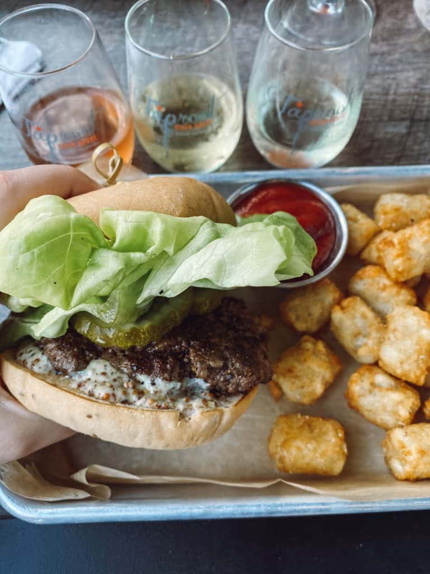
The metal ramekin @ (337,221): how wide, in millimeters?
about 61 mm
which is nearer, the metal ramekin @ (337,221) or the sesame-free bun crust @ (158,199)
the sesame-free bun crust
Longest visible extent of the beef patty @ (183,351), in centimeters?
about 9.9 cm
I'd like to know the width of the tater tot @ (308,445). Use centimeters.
about 3.9 cm
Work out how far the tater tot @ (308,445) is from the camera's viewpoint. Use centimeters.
about 41.0 cm
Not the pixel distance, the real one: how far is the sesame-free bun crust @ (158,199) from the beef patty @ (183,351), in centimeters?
about 6.9 cm
